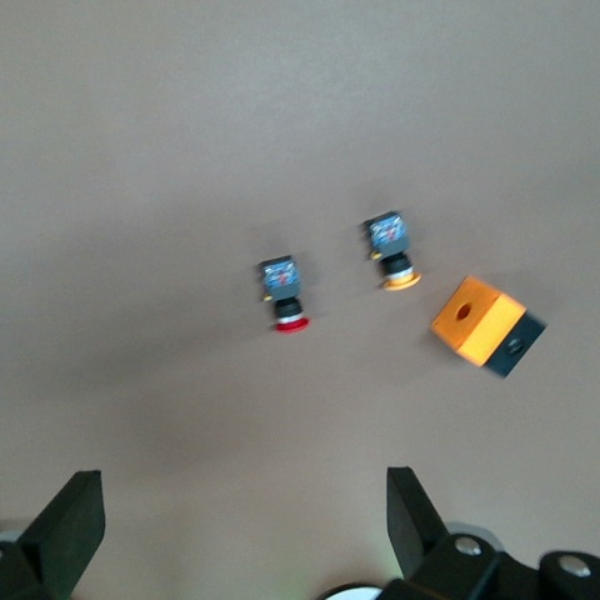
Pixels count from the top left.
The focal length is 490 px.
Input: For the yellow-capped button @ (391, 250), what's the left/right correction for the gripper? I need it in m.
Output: right by 0.133
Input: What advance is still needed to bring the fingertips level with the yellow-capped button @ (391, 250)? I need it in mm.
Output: 345
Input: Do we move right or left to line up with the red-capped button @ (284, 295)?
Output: right
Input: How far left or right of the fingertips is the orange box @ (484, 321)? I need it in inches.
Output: right by 8.7
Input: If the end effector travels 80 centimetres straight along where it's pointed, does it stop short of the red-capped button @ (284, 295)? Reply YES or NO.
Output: NO
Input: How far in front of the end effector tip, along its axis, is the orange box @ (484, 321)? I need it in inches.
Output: 12.5
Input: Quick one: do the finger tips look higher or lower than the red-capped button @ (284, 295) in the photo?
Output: lower
